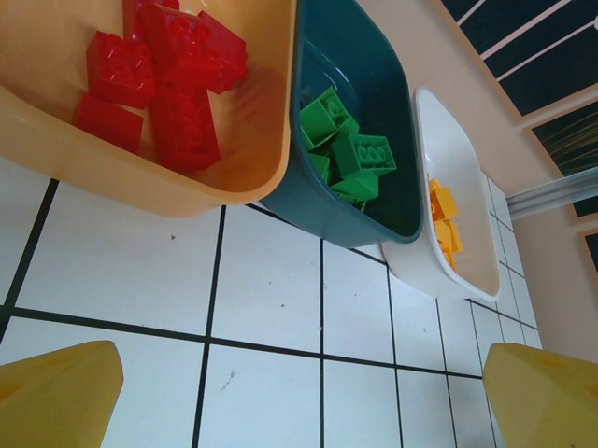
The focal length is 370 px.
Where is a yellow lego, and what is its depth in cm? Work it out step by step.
Location: (445, 209)
Edge pixels: (441, 187), (446, 219)
Size in pixels = √((446 - 441)² + (219 - 187)²) = 32 px
Real size ≈ 3.4 cm
Depth = focal length × real size / size in pixels = 370 × 3.4 / 32 = 39.3 cm
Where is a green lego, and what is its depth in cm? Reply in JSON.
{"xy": [360, 154], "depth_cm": 30.1}
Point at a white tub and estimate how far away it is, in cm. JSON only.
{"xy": [447, 154], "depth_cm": 51.7}
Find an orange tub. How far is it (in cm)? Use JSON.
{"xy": [44, 35], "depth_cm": 20.3}
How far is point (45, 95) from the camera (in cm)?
19.3
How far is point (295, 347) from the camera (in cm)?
26.5
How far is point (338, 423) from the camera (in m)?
0.272
